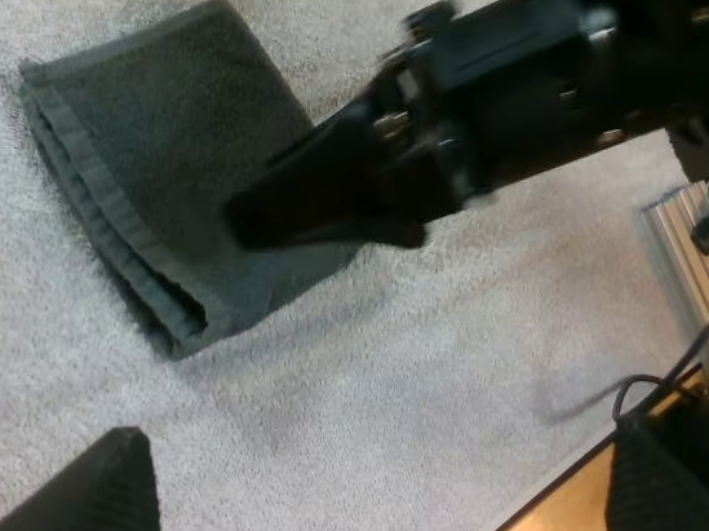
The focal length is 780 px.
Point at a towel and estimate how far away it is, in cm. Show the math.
Position in the image: (168, 137)
Edge pixels: (119, 39), (273, 309)
Size in pixels = √((273 - 119)² + (309 - 39)²) = 311 px
Actual size ≈ 15.5 cm
Distance = focal length · actual size / size in pixels = 780 · 15.5 / 311 = 38.9 cm
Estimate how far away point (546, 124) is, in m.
0.25
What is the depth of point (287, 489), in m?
0.39
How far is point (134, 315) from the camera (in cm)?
37.5
